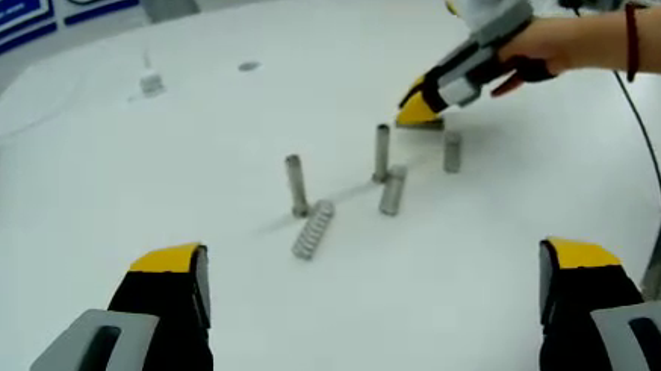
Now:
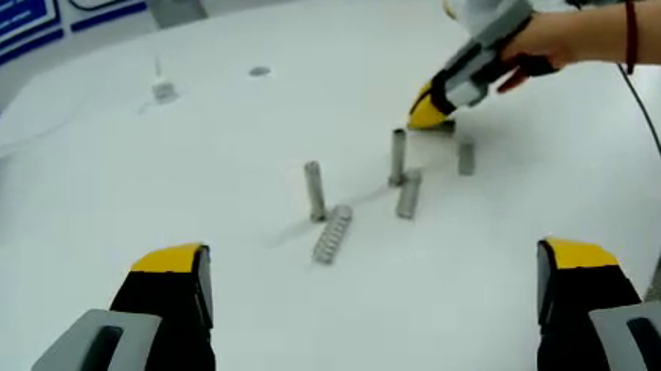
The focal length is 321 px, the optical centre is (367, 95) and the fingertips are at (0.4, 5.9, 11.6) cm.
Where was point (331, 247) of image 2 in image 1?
[312, 243]
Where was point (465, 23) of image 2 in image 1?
[466, 19]
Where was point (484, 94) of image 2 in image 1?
[477, 95]
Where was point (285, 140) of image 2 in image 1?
[272, 136]
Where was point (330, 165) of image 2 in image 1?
[314, 160]
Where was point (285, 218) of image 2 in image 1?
[271, 213]
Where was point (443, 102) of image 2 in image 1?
[435, 98]
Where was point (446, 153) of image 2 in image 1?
[433, 151]
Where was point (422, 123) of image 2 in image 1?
[410, 120]
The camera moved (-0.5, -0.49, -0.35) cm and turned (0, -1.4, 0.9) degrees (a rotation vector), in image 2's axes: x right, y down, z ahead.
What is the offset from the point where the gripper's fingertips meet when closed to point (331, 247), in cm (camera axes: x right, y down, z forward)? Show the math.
Match in image 1: (312, 243)
Lens distortion: too large to triangulate
Depth by eye: about 22.6 cm
Right of the camera: about -2.7 cm
Down from the camera: about 11.7 cm
From the fingertips = (right, down, depth) - fingertips = (-2.7, 11.7, 22.6) - (0.4, 5.9, 11.6) = (-3.1, 5.8, 11.0) cm
Between the fingers? no
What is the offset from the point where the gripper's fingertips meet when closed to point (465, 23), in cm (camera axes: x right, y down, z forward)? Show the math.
Match in image 1: (466, 19)
Lens distortion: small
Without the rotation = (466, 19) rotated by (0, 1.4, -0.9) degrees = (473, 17)
Shift in x = 473 - 465 = 8 px, too small to triangulate
Depth by eye: about 27.8 cm
Right of the camera: about 8.9 cm
Down from the camera: about -6.6 cm
From the fingertips = (right, down, depth) - fingertips = (8.9, -6.6, 27.8) - (0.4, 5.9, 11.6) = (8.5, -12.5, 16.2) cm
Between the fingers? no
